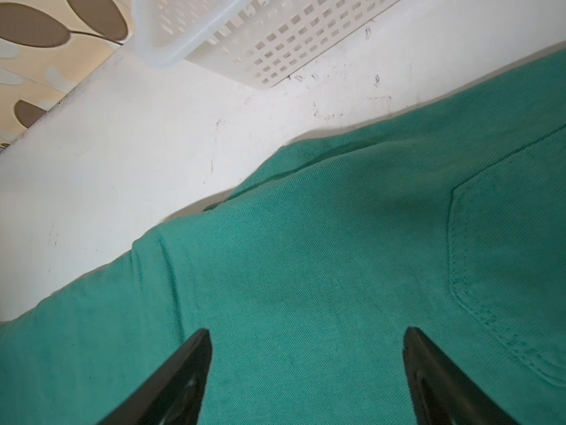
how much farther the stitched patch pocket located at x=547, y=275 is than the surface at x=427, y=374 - 2 inches.
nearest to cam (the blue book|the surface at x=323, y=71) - Not in this picture.
